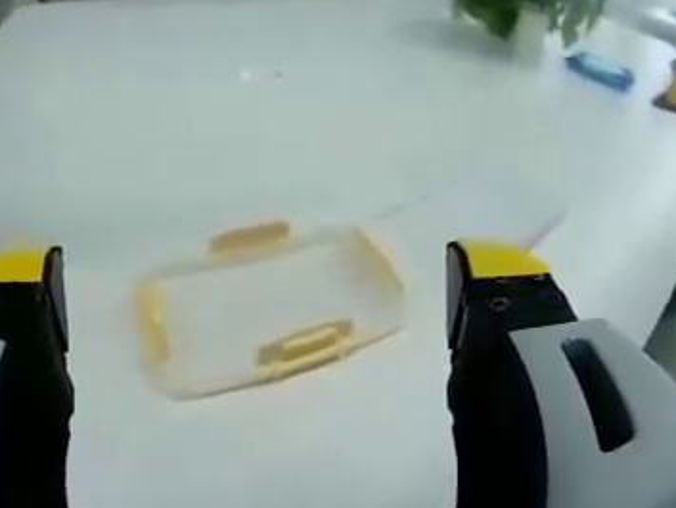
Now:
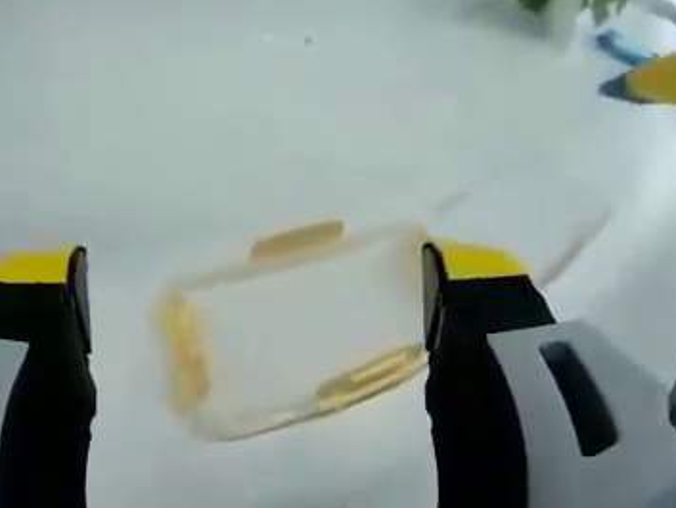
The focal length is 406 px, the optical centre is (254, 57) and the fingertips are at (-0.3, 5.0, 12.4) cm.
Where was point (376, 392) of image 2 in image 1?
[314, 362]
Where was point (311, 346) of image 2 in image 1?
[258, 322]
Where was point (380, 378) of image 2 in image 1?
[314, 348]
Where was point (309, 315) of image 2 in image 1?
[258, 298]
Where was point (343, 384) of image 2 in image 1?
[277, 351]
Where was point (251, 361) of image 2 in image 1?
[207, 333]
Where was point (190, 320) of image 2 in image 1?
[155, 300]
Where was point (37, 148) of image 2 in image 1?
[34, 165]
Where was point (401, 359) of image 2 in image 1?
[331, 333]
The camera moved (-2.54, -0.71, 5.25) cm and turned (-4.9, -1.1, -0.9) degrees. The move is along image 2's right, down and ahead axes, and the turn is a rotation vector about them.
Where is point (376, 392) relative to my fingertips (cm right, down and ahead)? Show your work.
Same point in image 1: (314, 362)
Lens distortion: too large to triangulate
Depth: about 14.9 cm
Right of the camera: about 6.3 cm
Down from the camera: about 17.3 cm
From the fingertips = (right, down, depth) - fingertips = (6.3, 17.3, 14.9) - (-0.3, 5.0, 12.4) = (6.6, 12.3, 2.5) cm
Between the fingers? no
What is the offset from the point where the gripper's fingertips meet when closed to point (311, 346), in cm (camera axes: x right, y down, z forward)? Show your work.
Same point in image 1: (258, 322)
Lens distortion: too large to triangulate
Depth: about 17.8 cm
Right of the camera: about 3.1 cm
Down from the camera: about 15.7 cm
From the fingertips = (right, down, depth) - fingertips = (3.1, 15.7, 17.8) - (-0.3, 5.0, 12.4) = (3.4, 10.7, 5.4) cm
Between the fingers? no
